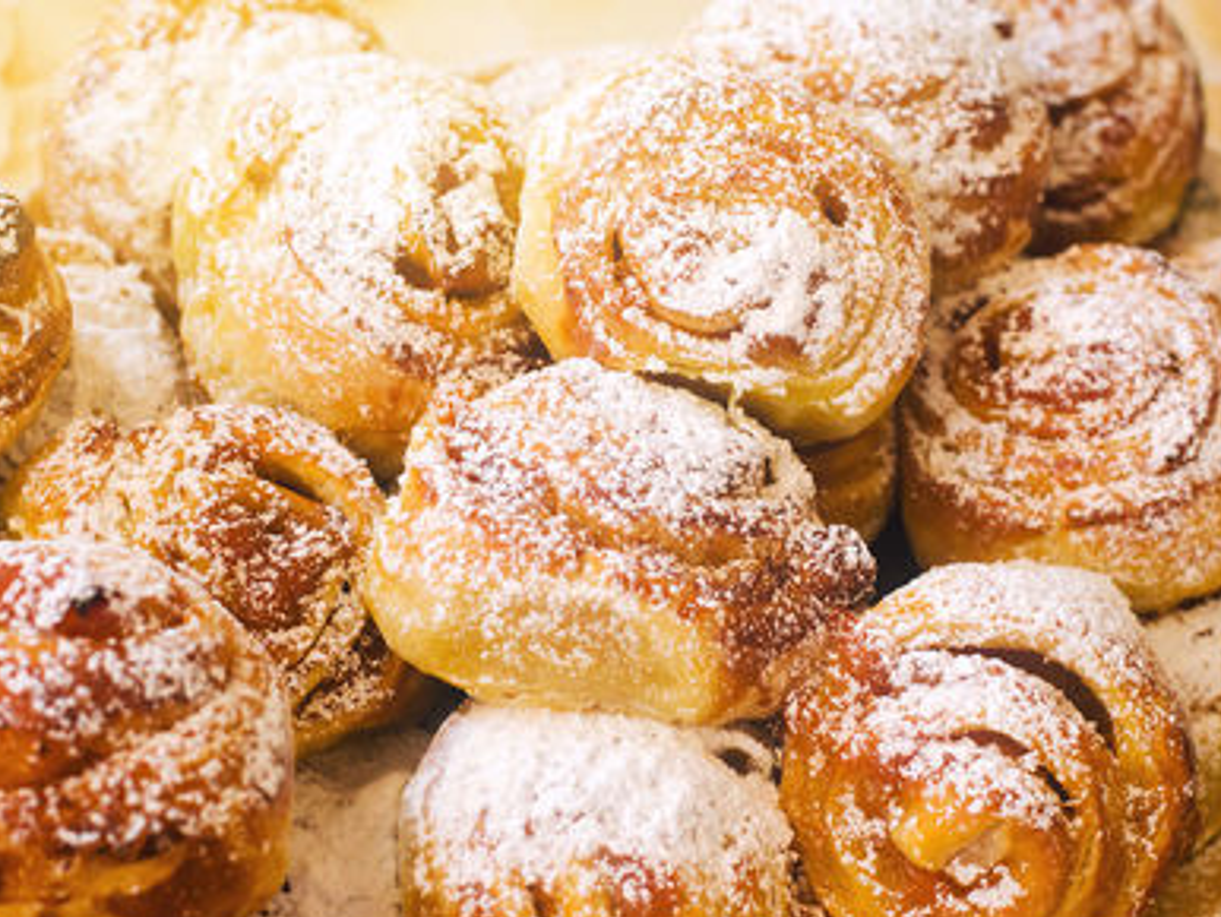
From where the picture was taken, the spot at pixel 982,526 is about 39.4 cm away.
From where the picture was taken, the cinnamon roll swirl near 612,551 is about 34.4 cm away.
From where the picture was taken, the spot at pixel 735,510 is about 35.3 cm away.
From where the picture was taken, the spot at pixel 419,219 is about 38.2 cm away.
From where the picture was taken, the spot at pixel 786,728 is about 35.6 cm away.
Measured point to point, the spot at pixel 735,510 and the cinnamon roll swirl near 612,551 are 2.1 cm apart.
